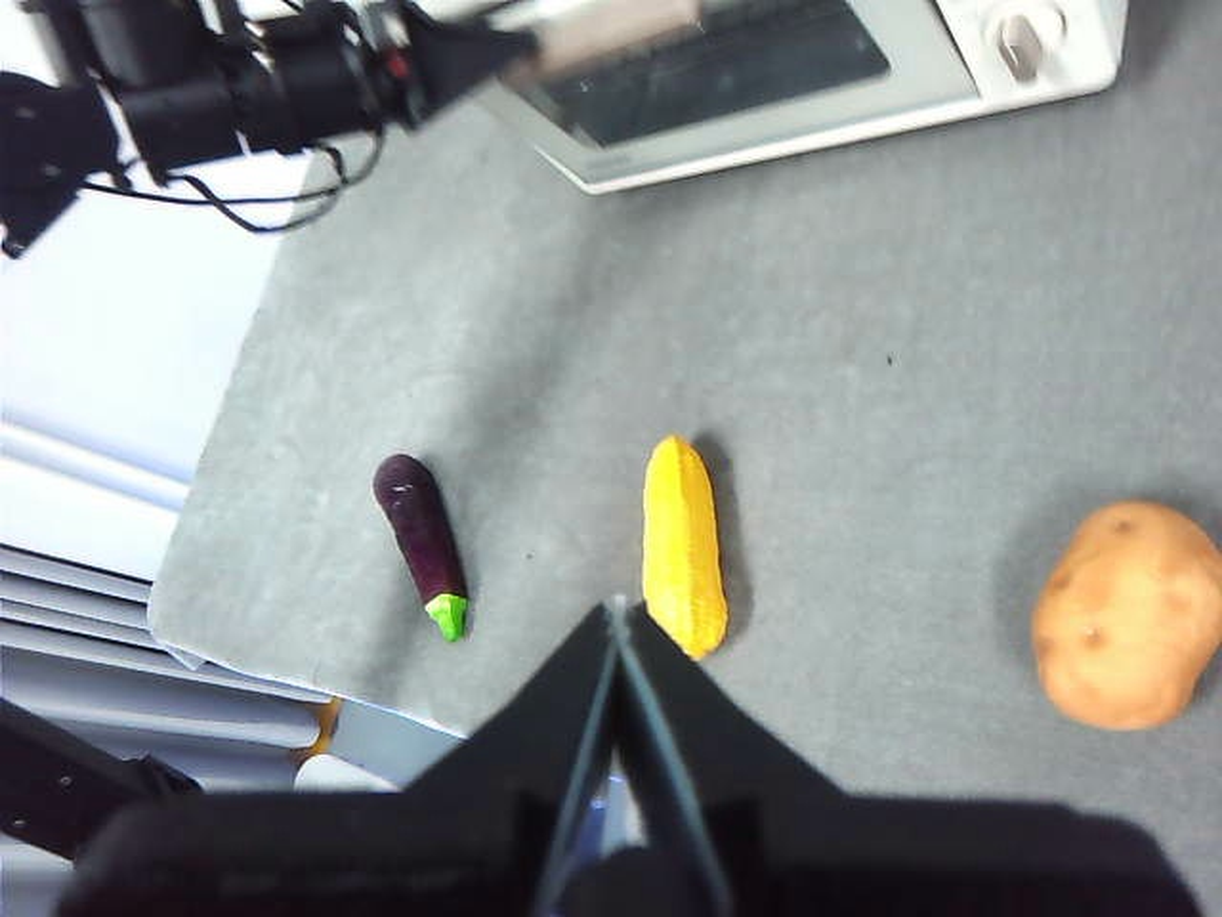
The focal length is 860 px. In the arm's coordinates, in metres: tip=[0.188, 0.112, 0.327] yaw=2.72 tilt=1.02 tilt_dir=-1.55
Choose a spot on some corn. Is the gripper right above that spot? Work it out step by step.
Corn: pixel (686, 545)
Going straight down, the gripper lands at: (1053, 828)
Error right in the picture ≈ -0.151 m
Error up in the picture ≈ 0.149 m
Picture right, in the arm's axes = (cos(yaw), sin(yaw)) = (cos(2.72), sin(2.72)) = (-0.912, 0.409)
Picture up, in the arm's axes = (-sin(yaw), cos(yaw)) = (-0.409, -0.912)
Move = error right × picture right + error up × picture up = -0.151 × (-0.912, 0.409) + 0.149 × (-0.409, -0.912) = (0.077, -0.198) m
Target = tip + move = (0.188, 0.112) + (0.077, -0.198) = (0.265, -0.086) m
Distance to move = √(0.077² + (-0.198)²) = 0.212 m
Lined up (within 0.02 m)? 0.212 ≥ 0.02, so no
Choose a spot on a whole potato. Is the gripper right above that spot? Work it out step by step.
Whole potato: pixel (1127, 616)
Going straight down, the gripper lands at: (1053, 828)
Error right in the picture ≈ 0.052 m
Error up in the picture ≈ 0.066 m
Picture right, in the arm's axes = (cos(yaw), sin(yaw)) = (cos(2.72), sin(2.72)) = (-0.912, 0.409)
Picture up, in the arm's axes = (-sin(yaw), cos(yaw)) = (-0.409, -0.912)
Move = error right × picture right + error up × picture up = 0.052 × (-0.912, 0.409) + 0.066 × (-0.409, -0.912) = (-0.074, -0.039) m
Target = tip + move = (0.188, 0.112) + (-0.074, -0.039) = (0.114, 0.073) m
Distance to move = √((-0.074)² + (-0.039)²) = 0.084 m
Lined up (within 0.02 m)? 0.084 ≥ 0.02, so no
